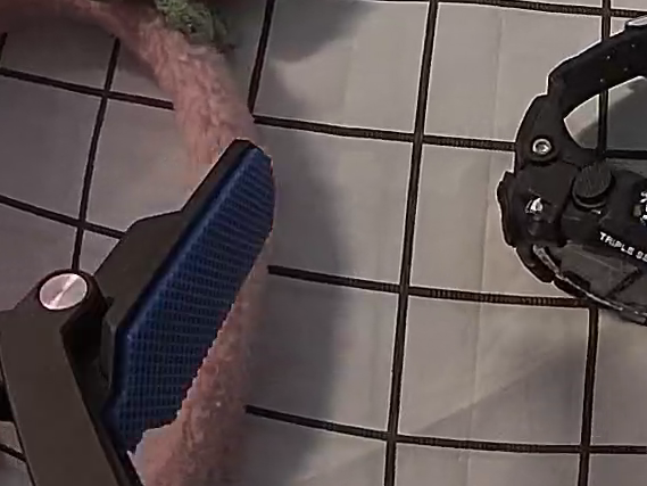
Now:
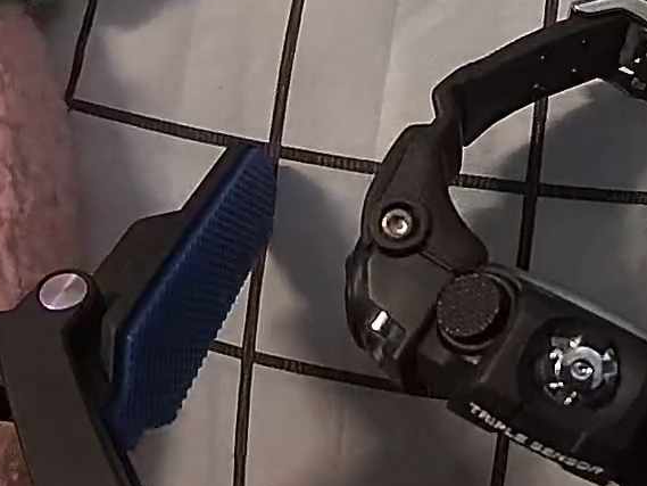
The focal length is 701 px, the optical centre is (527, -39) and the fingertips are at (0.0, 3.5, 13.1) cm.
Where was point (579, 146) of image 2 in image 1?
[630, 122]
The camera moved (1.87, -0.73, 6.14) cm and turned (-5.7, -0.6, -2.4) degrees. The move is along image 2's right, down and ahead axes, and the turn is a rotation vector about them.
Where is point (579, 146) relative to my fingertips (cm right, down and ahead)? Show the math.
Same point in image 1: (630, 122)
Lens distortion: small
Without the rotation = (630, 122) rotated by (5.7, 0.6, 2.4) degrees = (630, 54)
Parallax in y = 54 - 146 = -92 px
Pixels from centre = 54 - (-39) = 93 px
Depth = (focal length * move down - pixels from centre * move ahead) / parallax = (701 * (-0.73) - 93 * 6.14) / (-92) = (-511.73 - 571.02) / (-92) = -1082.75 / (-92) = 11.8 cm
Right of the camera = (x - centre x) * depth / focal length = (579 - 527) * 11.8 / 701 = 0.9 cm
Down from the camera = (y - centre y) * depth / focal length = (146 - (-39)) * 11.8 / 701 = 3.1 cm
From the fingertips = (right, down, depth) - fingertips = (0.9, 3.1, 11.8) - (0.0, 3.5, 13.1) = (0.9, -0.4, -1.3) cm
Is that point where the fingertips would close? yes
